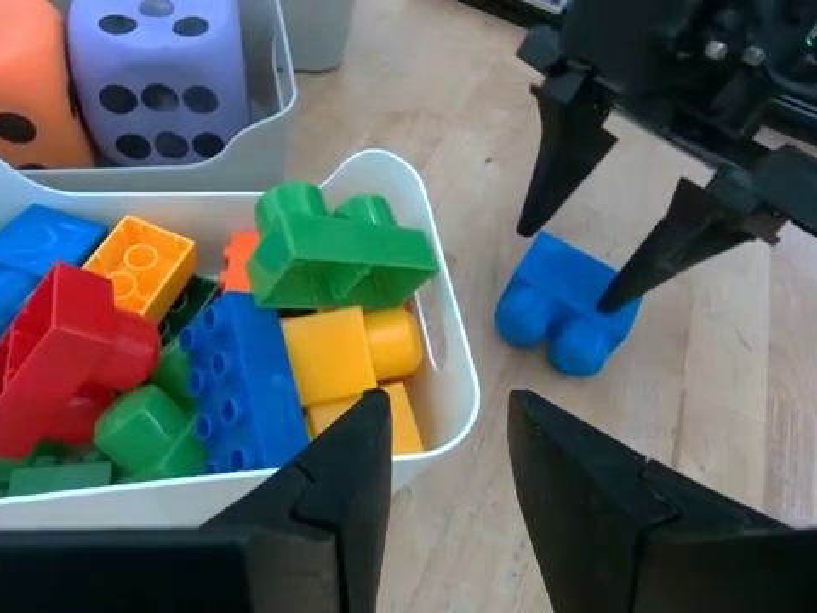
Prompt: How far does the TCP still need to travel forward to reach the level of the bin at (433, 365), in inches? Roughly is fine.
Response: 4

